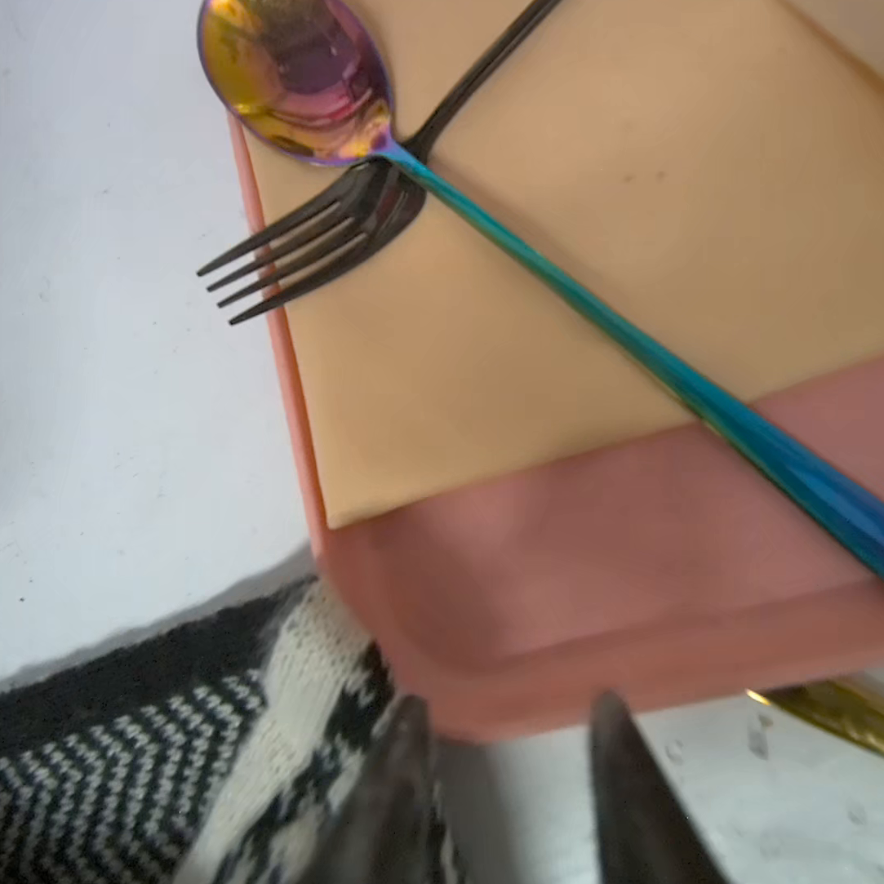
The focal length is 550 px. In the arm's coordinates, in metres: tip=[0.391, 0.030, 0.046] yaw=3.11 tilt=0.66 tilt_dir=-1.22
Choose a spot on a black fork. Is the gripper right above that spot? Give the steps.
Black fork: at (309, 246)
Where the gripper would land: (539, 669)
Error right in the picture ≈ -0.060 m
Error up in the picture ≈ 0.097 m
Picture right, in the arm's axes = (cos(yaw), sin(yaw)) = (cos(3.11), sin(3.11)) = (-1.000, 0.032)
Picture up, in the arm's axes = (-sin(yaw), cos(yaw)) = (-0.032, -1.000)
Move = error right · picture right + error up · picture up = -0.060 · (-1.000, 0.032) + 0.097 · (-0.032, -1.000) = (0.057, -0.099) m
Goal = tip + move = (0.391, 0.030) + (0.057, -0.099) = (0.448, -0.069) m
Length of the move = √(0.057² + (-0.099)²) = 0.114 m
Lined up (within 0.02 m)? 0.114 ≥ 0.02, so no
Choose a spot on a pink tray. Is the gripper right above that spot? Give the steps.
Pink tray: at (648, 628)
Where the gripper would land: (539, 669)
Error right in the picture ≈ 0.024 m
Error up in the picture ≈ 0.010 m
Picture right, in the arm's axes = (cos(yaw), sin(yaw)) = (cos(3.11), sin(3.11)) = (-1.000, 0.032)
Picture up, in the arm's axes = (-sin(yaw), cos(yaw)) = (-0.032, -1.000)
Move = error right · picture right + error up · picture up = 0.024 · (-1.000, 0.032) + 0.010 · (-0.032, -1.000) = (-0.024, -0.009) m
Goal = tip + move = (0.391, 0.030) + (-0.024, -0.009) = (0.367, 0.021) m
Length of the move = √((-0.024)² + (-0.009)²) = 0.026 m
Lined up (within 0.02 m)? 0.026 ≥ 0.02, so no
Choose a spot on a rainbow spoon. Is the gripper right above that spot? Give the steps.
Rainbow spoon: at (299, 67)
Where the gripper would land: (539, 669)
Error right in the picture ≈ -0.057 m
Error up in the picture ≈ 0.136 m
Picture right, in the arm's axes = (cos(yaw), sin(yaw)) = (cos(3.11), sin(3.11)) = (-1.000, 0.032)
Picture up, in the arm's axes = (-sin(yaw), cos(yaw)) = (-0.032, -1.000)
Move = error right · picture right + error up · picture up = -0.057 · (-1.000, 0.032) + 0.136 · (-0.032, -1.000) = (0.053, -0.138) m
Goal = tip + move = (0.391, 0.030) + (0.053, -0.138) = (0.444, -0.108) m
Length of the move = √(0.053² + (-0.138)²) = 0.148 m
Lined up (within 0.02 m)? 0.148 ≥ 0.02, so no
